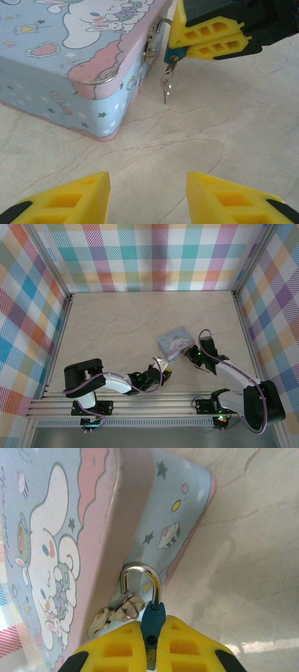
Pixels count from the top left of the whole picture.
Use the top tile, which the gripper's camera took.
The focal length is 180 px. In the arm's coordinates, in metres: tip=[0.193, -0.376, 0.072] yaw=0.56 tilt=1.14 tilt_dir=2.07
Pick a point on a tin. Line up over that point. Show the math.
Tin: pixel (70, 60)
Going straight down, the gripper lands at: (138, 206)
Gap right in the picture ≈ -0.051 m
Gap up in the picture ≈ 0.066 m
Picture right, in the arm's axes = (cos(yaw), sin(yaw)) = (cos(0.56), sin(0.56)) = (0.847, 0.531)
Picture up, in the arm's axes = (-sin(yaw), cos(yaw)) = (-0.531, 0.847)
Move = gap right × picture right + gap up × picture up = -0.051 × (0.847, 0.531) + 0.066 × (-0.531, 0.847) = (-0.078, 0.029) m
Goal = tip + move = (0.193, -0.376) + (-0.078, 0.029) = (0.115, -0.347) m
Length of the move = √((-0.078)² + 0.029²) = 0.083 m
Lined up already (within 0.02 m)? 0.083 ≥ 0.02, so no
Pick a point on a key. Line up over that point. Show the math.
Key: pixel (166, 88)
Going straight down, the gripper lands at: (138, 206)
Gap right in the picture ≈ 0.027 m
Gap up in the picture ≈ 0.116 m
Picture right, in the arm's axes = (cos(yaw), sin(yaw)) = (cos(0.56), sin(0.56)) = (0.847, 0.531)
Picture up, in the arm's axes = (-sin(yaw), cos(yaw)) = (-0.531, 0.847)
Move = gap right × picture right + gap up × picture up = 0.027 × (0.847, 0.531) + 0.116 × (-0.531, 0.847) = (-0.039, 0.113) m
Goal = tip + move = (0.193, -0.376) + (-0.039, 0.113) = (0.154, -0.263) m
Length of the move = √((-0.039)² + 0.113²) = 0.120 m
Lined up already (within 0.02 m)? 0.120 ≥ 0.02, so no
